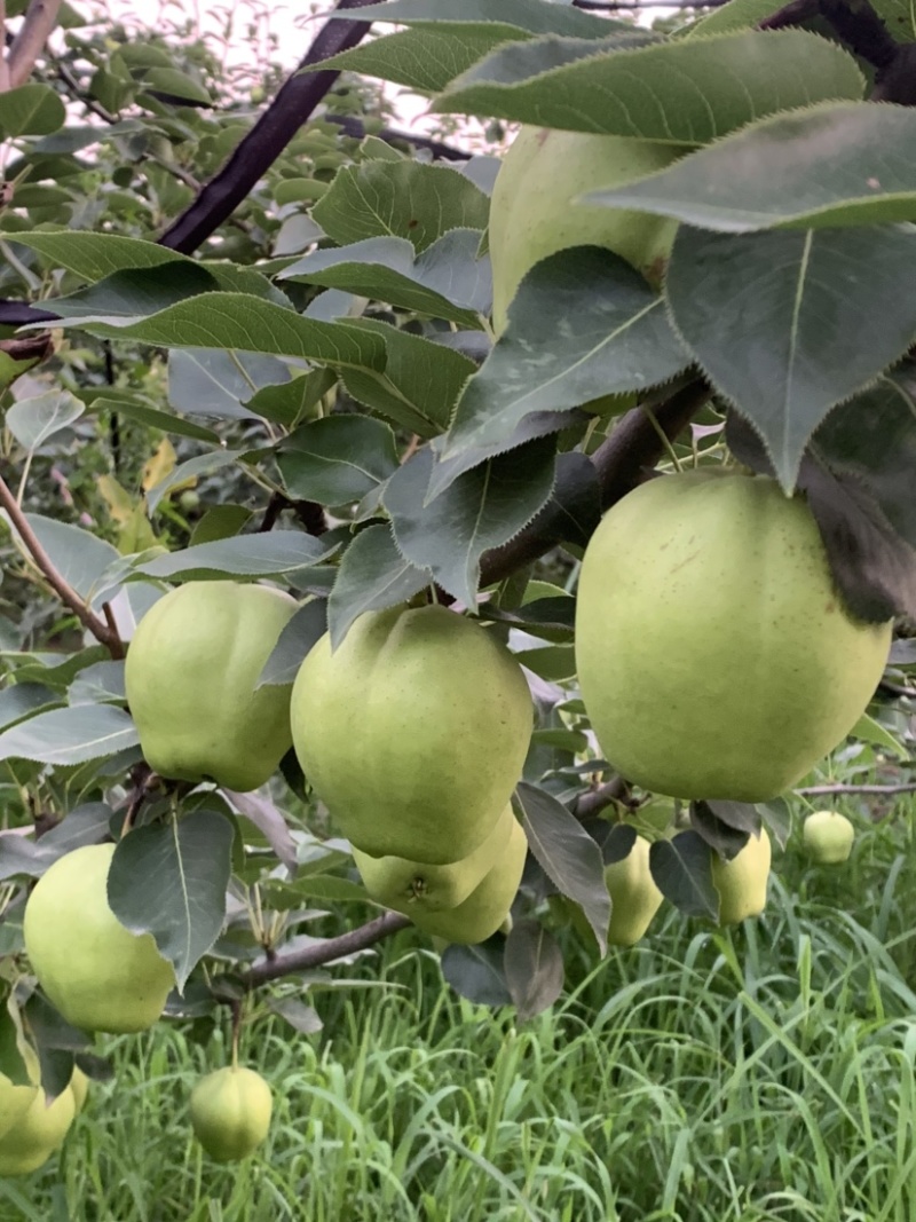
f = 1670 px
(1) Width across the green pear near [717, 639], please.
(1) 2 in
(2) 7 in
(3) 13 in
(4) 4 in
Solution: (4)
(2) What is the true length of the green leaf near [656, 85], not its size in pixels?
(1) 8 in
(2) 4 in
Solution: (2)
(3) Does the tree branch near [609, 471] fit in 1.2 in of space side to side?
(1) No
(2) Yes
Solution: (2)
